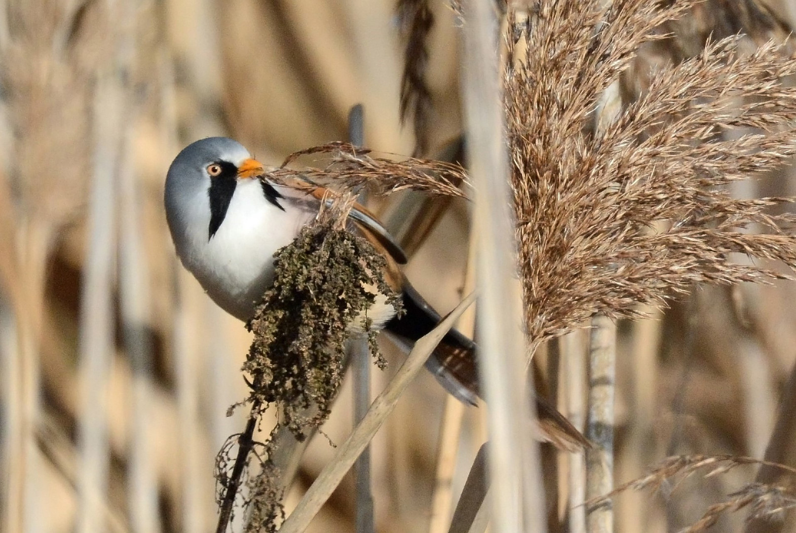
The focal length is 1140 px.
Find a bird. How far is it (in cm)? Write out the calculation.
Pixel: (268, 223)
Edge pixels: (166, 175), (587, 442)
Apparent size = sqrt((587 - 166)**2 + (442 - 175)**2) = 499 px
Real size ~ 14.5 cm
Distance from the camera = focal length * real size / apparent size = 1140 * 14.5 / 499 = 33.1 cm
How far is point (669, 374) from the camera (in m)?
0.408
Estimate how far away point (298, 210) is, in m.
0.332
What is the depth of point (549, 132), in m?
0.268
